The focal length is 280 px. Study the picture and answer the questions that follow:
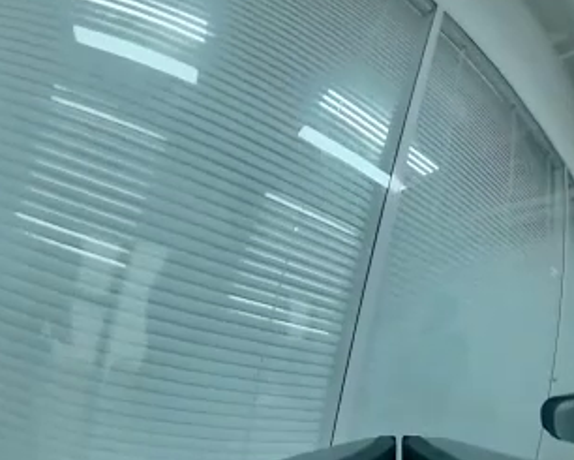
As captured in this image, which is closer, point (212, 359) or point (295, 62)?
point (212, 359)

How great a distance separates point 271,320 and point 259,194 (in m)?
0.23

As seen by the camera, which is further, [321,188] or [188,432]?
[321,188]

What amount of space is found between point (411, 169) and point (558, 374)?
46.70 inches

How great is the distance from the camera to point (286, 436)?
45.7 centimetres

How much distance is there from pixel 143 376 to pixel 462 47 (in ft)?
4.45

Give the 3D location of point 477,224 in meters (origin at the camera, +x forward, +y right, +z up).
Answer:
(0.725, 0.555, 0.041)

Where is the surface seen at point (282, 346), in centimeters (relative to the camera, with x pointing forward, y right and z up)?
(50.0, -1.7, -20.9)

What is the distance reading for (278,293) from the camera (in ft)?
1.71

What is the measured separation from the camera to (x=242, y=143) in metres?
0.56

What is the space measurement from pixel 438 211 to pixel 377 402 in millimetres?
509

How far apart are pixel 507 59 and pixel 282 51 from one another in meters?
1.14

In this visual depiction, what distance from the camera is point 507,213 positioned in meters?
0.80

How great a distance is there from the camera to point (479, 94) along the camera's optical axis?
87.7 centimetres

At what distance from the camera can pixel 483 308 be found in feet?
2.19

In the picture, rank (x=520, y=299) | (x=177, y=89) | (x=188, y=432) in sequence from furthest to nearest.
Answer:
(x=520, y=299), (x=177, y=89), (x=188, y=432)

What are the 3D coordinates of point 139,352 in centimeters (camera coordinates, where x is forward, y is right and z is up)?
(43.2, -24.4, -17.7)

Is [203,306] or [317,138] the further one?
[317,138]

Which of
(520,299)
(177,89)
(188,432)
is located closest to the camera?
(188,432)

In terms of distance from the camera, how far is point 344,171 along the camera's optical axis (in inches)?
24.23

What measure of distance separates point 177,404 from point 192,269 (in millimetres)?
222

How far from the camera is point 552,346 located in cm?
77.5

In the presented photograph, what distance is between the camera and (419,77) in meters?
0.74
